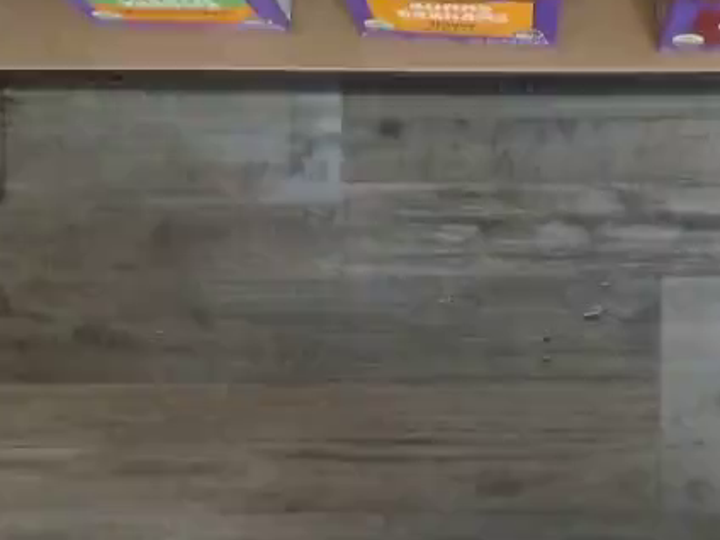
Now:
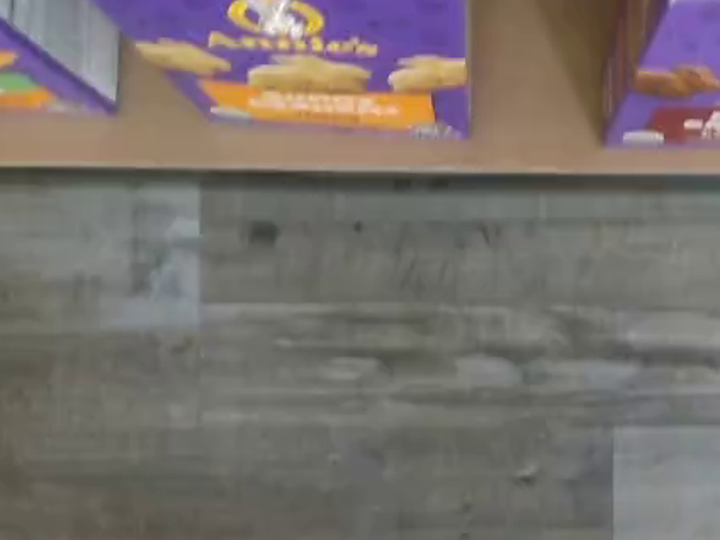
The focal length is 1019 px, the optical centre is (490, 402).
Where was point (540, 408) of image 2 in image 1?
[604, 262]
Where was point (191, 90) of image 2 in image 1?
[352, 5]
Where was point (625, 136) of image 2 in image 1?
[675, 38]
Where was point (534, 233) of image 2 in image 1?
[600, 125]
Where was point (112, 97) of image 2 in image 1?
[288, 14]
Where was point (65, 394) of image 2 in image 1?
[241, 251]
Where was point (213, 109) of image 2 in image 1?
[366, 22]
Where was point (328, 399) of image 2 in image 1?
[440, 256]
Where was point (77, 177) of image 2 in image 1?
[249, 84]
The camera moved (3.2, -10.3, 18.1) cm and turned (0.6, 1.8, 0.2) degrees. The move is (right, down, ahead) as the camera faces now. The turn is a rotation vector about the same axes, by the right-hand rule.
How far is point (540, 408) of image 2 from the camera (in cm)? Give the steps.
Same point in image 1: (604, 262)
Lens distortion: small
With the camera's turn undone = (604, 262) rotated by (-0.6, -1.8, -0.2) degrees = (571, 273)
Disparity in y = 273 - 408 = -135 px
Pixels from centre = 273 - 402 = -129 px
Depth = (focal length × move down - pixels from centre × move ahead) / disparity = (1019 × (-10.3) - (-129) × 18.1) / (-135) = (-10495.7 - (-2334.9)) / (-135) = -8160.8 / (-135) = 60.5 cm
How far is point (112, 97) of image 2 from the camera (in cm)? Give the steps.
Same point in image 1: (288, 14)
Lens distortion: small
With the camera's turn undone = (288, 14) rotated by (-0.6, -1.8, -0.2) degrees = (254, 24)
Disparity in x = 254 - 112 = 142 px
Pixels from centre = 254 - 490 = -236 px
Depth = (focal length × move right - pixels from centre × move ahead) / disparity = (1019 × 3.2 - (-236) × 18.1) / 142 = (3260.8 - (-4271.6)) / 142 = 7532.4 / 142 = 53.0 cm
